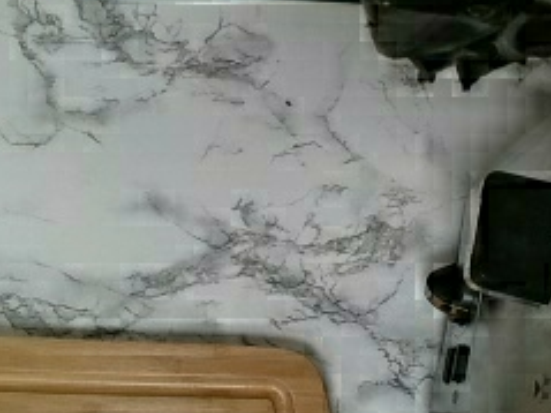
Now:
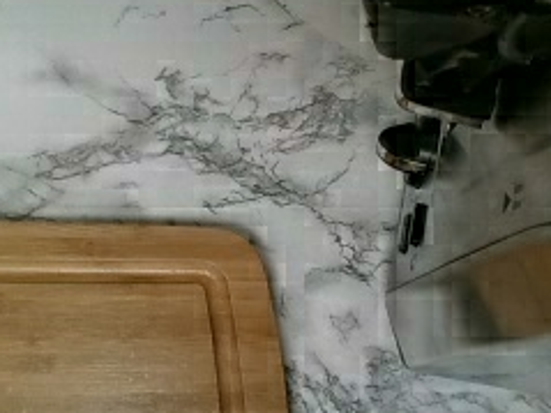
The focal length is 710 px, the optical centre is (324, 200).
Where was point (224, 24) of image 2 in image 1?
[292, 159]
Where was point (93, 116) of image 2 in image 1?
[180, 242]
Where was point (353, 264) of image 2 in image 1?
[400, 377]
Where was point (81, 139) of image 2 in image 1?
[169, 262]
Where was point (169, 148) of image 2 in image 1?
[243, 271]
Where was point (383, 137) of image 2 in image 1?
[430, 281]
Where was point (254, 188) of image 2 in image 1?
[315, 307]
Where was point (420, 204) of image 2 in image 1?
[462, 344]
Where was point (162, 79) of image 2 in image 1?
[238, 209]
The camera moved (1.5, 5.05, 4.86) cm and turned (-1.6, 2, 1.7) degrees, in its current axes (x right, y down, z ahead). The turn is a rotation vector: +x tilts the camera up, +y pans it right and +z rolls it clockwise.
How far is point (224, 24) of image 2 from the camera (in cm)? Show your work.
Same point in image 1: (292, 159)
Lens distortion: small
With the camera's turn undone = (292, 159) rotated by (1.6, -2, -1.7) degrees = (266, 140)
Shift in y = 140 − 24 = 116 px
Pixels from centre = 140 − 200 = -60 px
Depth = (focal length × move down − pixels from centre × move ahead) ÷ shift = (710 × 5.05 − (-60) × 4.86) ÷ 116 = (3585.5 − (-291.6)) ÷ 116 = 3877.1 ÷ 116 = 33.4 cm
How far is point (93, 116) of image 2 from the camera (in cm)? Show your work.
Same point in image 1: (180, 242)
Lens distortion: small
With the camera's turn undone = (180, 242) rotated by (1.6, -2, -1.7) degrees = (155, 227)
Shift in y = 227 − 116 = 111 px
Pixels from centre = 227 − 200 = 27 px
Depth = (focal length × move down − pixels from centre × move ahead) ÷ shift = (710 × 5.05 − 27 × 4.86) ÷ 111 = (3585.5 − 131.22) ÷ 111 = 3454.28 ÷ 111 = 31.1 cm
